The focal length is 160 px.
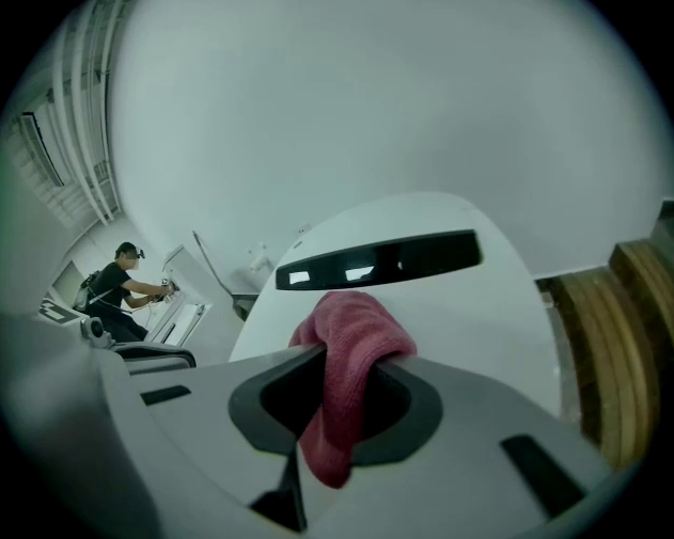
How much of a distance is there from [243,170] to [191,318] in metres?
0.725

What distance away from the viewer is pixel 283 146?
39.1cm

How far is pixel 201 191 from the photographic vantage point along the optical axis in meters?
0.630

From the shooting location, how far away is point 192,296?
700mm

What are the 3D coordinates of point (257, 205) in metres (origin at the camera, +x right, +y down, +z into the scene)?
(-0.315, -0.255, 0.580)

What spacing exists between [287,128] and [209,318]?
887mm

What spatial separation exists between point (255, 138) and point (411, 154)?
0.462 meters

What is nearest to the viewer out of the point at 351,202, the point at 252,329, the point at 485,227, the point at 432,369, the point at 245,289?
the point at 432,369

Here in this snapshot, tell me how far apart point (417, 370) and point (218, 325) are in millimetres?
968

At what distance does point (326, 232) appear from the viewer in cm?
29.1

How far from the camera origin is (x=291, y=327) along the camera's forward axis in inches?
7.84

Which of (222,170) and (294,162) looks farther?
(222,170)

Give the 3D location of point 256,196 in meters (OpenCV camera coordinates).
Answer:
(-0.309, -0.279, 0.554)

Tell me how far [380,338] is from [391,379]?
24 millimetres

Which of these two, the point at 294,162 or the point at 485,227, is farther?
the point at 294,162

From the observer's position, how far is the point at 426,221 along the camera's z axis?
182mm

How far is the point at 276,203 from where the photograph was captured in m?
0.546

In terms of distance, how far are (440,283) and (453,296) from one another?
0.060 ft

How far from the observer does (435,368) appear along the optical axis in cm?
6.4

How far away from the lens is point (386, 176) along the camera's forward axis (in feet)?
1.202

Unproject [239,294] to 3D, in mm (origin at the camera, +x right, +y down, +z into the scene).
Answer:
(-887, 226, 1339)

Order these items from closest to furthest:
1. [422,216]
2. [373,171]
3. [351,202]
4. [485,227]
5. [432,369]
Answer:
[432,369], [485,227], [422,216], [373,171], [351,202]

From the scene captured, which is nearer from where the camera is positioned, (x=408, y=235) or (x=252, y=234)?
(x=408, y=235)
